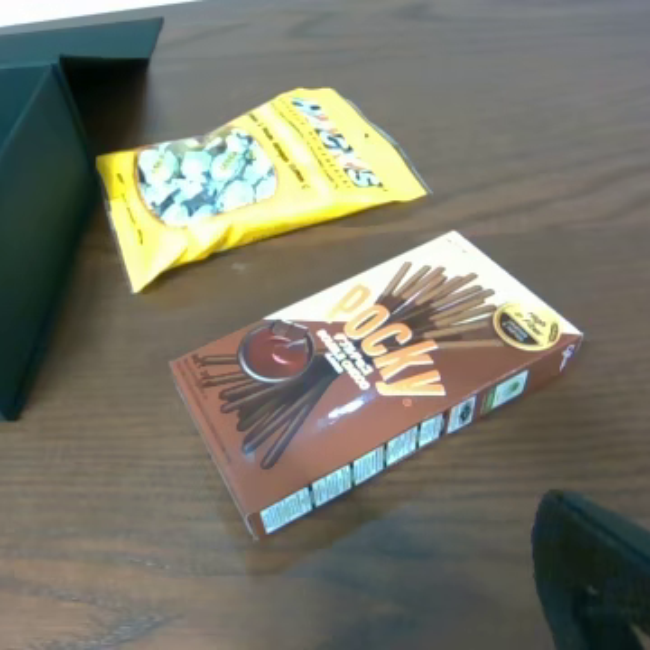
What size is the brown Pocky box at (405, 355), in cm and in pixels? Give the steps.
True size ≈ 14.7 cm
Edge pixels: (212, 452), (532, 292)
Size in pixels = √((532 − 212)² + (452 − 292)²) = 358 px
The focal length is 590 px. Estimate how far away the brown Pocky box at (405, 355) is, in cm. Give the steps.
Depth = focal length × true size ÷ size in pixels = 590 × 14.7 ÷ 358 = 24.2 cm
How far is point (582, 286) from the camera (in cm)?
27.2
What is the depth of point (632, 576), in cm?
7.0
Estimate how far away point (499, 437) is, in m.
0.229
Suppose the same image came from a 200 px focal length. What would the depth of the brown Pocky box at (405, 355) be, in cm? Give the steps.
Depth = focal length × true size ÷ size in pixels = 200 × 14.7 ÷ 358 = 8.2 cm
